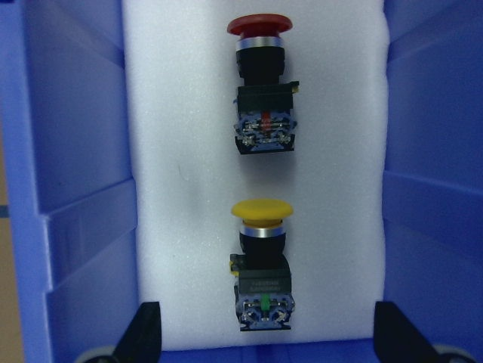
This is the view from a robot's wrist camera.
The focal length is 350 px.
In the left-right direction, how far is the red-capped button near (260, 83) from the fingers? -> 0.1 in to the left
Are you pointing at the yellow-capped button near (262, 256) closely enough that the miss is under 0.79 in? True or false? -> true
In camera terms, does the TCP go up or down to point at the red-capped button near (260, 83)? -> up
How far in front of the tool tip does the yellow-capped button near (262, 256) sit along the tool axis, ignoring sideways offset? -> roughly 1.9 in
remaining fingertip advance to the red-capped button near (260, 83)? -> roughly 2.0 in
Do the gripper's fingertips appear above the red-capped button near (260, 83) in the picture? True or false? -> false
